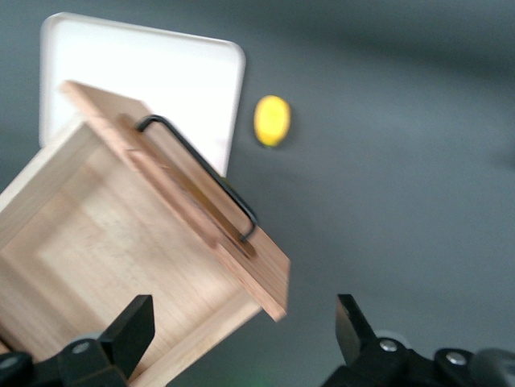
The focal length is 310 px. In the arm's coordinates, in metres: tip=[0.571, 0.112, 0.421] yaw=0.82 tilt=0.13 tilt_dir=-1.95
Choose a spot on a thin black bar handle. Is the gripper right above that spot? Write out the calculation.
Thin black bar handle: at (150, 118)
Going straight down, the gripper lands at: (285, 181)
Error right in the image ~ -0.113 m
Error up in the image ~ 0.099 m
Image right, in the arm's axes = (cos(yaw), sin(yaw)) = (cos(0.82), sin(0.82)) = (0.682, 0.731)
Image up, in the arm's axes = (-sin(yaw), cos(yaw)) = (-0.731, 0.682)
Move = error right * image right + error up * image up = -0.113 * (0.682, 0.731) + 0.099 * (-0.731, 0.682) = (-0.149, -0.015) m
Target = tip + move = (0.571, 0.112) + (-0.149, -0.015) = (0.422, 0.097) m
Length of the move = sqrt((-0.149)**2 + (-0.015)**2) = 0.150 m
Lined up (within 0.02 m)? 0.150 >= 0.02, so no
